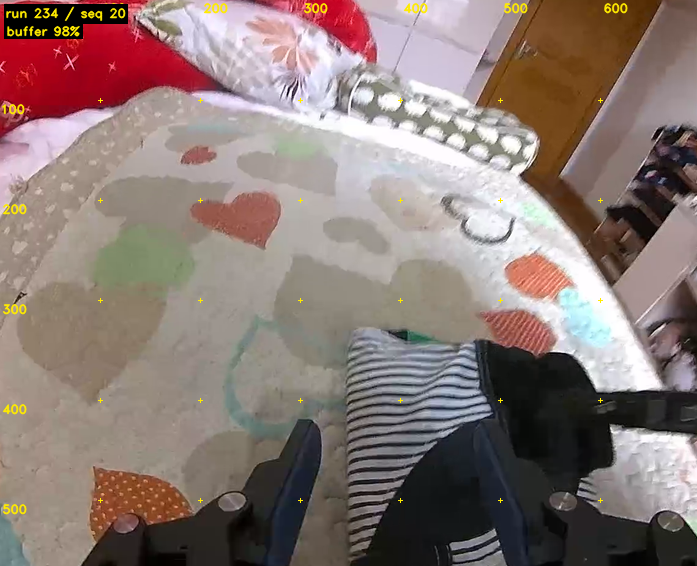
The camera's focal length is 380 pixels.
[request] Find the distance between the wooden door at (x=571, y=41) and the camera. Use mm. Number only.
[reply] 2111
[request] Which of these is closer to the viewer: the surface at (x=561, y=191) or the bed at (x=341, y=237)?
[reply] bed at (x=341, y=237)
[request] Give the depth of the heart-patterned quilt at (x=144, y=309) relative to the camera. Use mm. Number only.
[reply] 253
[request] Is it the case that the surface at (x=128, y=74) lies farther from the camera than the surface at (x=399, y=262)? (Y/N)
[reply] Y.
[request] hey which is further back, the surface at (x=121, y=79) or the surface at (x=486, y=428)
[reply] surface at (x=121, y=79)
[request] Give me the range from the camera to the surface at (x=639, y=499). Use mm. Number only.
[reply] 219
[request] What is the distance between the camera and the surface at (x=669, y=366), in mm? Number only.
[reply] 1110
